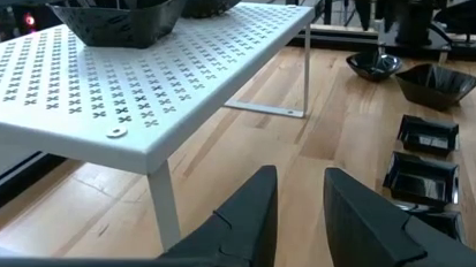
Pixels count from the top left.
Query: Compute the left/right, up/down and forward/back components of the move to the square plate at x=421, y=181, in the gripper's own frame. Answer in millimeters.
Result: Measured from the fingertips in the end effector's frame, the square plate at x=421, y=181 lies 131 mm to the right, 119 mm down and 220 mm forward.
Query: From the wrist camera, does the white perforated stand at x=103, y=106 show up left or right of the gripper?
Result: Left for the white perforated stand at x=103, y=106.
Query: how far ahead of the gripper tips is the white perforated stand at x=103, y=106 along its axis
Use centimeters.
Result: 9.6 cm or so.
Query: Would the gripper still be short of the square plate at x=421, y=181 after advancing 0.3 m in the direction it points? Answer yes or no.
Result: No
